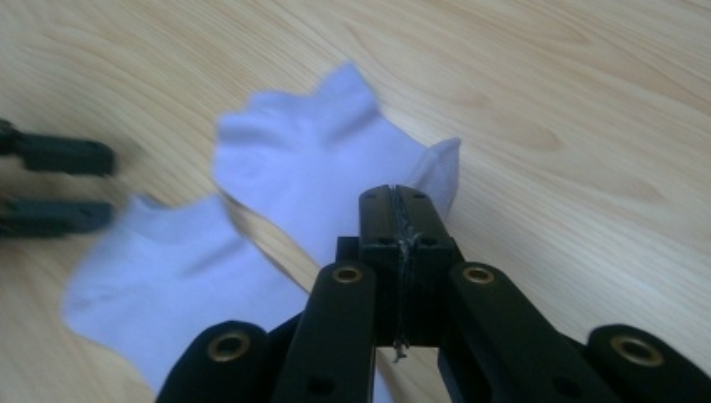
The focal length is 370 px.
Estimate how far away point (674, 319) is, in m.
0.154
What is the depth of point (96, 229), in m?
0.183
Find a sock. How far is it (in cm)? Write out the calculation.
Pixel: (312, 146)
Endpoints: (283, 230), (378, 108)
Size in the image = √((378 − 283)² + (230 − 108)²) = 155 px
Physical size ≈ 8.4 cm
Distance from the camera = focal length × physical size / size in the image = 370 × 8.4 / 155 = 20.1 cm
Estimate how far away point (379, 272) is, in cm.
7.8
